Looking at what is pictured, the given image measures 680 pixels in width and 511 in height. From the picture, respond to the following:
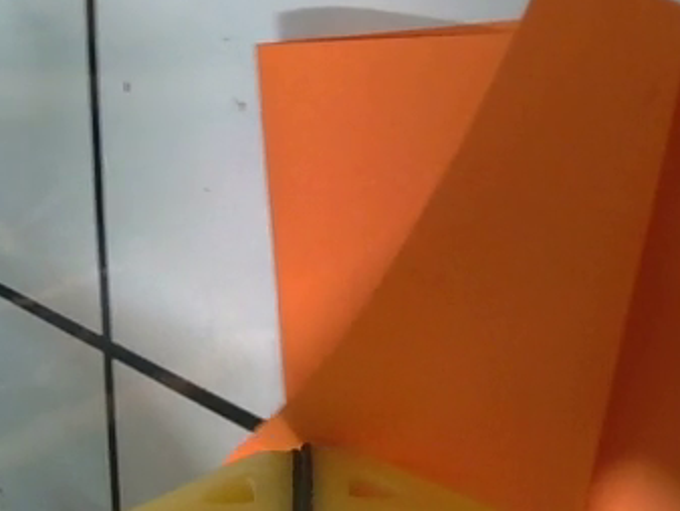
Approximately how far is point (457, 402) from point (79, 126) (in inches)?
4.12

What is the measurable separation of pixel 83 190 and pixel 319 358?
0.074m

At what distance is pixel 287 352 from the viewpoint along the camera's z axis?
13.4 cm

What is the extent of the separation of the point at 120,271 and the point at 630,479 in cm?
10.8

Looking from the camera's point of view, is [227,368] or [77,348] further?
[77,348]

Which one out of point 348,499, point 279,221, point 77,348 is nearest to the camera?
point 348,499

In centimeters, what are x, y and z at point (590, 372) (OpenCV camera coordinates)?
(2.9, 1.3, 9.5)

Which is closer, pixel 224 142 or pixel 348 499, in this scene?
pixel 348 499

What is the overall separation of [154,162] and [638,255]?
93mm

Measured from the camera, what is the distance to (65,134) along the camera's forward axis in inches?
6.67

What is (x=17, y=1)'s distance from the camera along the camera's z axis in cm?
17.2

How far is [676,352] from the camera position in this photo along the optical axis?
0.090 meters

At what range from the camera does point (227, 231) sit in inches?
5.53

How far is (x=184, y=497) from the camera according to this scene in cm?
7.9

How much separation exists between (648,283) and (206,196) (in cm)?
7.9

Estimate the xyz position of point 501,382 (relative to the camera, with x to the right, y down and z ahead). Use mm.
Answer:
(19, 15, 99)

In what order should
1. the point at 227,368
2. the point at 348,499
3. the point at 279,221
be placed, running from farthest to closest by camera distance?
the point at 227,368
the point at 279,221
the point at 348,499

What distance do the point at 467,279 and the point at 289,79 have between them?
0.043 meters

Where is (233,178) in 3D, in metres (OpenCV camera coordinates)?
(-0.019, -0.013, 0.136)

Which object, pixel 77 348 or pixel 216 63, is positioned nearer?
pixel 216 63

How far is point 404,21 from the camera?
10.7 centimetres

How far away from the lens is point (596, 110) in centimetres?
8.6

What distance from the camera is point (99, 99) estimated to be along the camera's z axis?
158 millimetres
